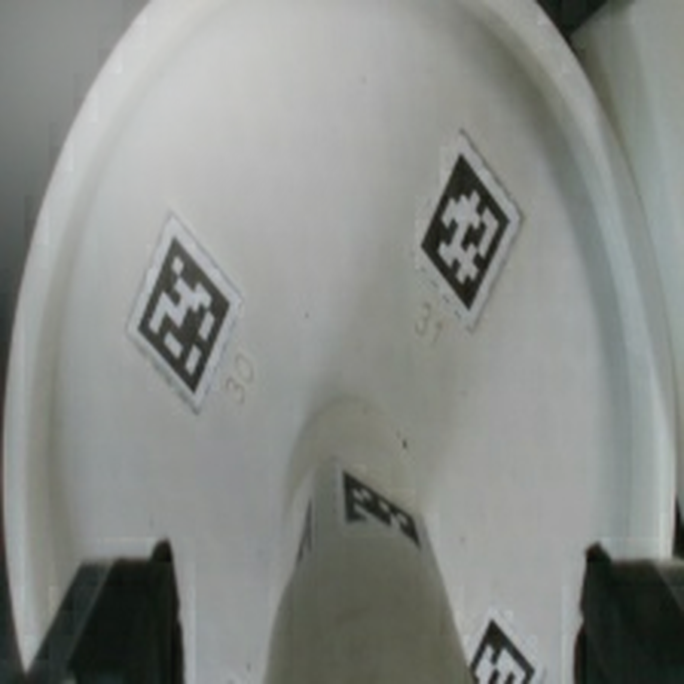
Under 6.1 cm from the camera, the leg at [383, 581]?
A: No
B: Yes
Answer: A
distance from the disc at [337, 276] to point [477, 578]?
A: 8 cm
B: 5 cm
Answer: A
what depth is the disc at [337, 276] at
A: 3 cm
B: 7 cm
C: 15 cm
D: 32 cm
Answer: C
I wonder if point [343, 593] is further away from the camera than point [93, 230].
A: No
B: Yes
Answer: A
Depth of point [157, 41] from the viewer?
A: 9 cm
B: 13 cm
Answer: B
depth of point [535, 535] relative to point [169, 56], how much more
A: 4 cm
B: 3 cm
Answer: B
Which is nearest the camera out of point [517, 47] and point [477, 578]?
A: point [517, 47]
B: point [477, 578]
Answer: A
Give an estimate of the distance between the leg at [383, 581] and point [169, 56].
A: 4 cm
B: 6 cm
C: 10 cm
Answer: C
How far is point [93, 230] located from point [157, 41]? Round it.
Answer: 4 cm.
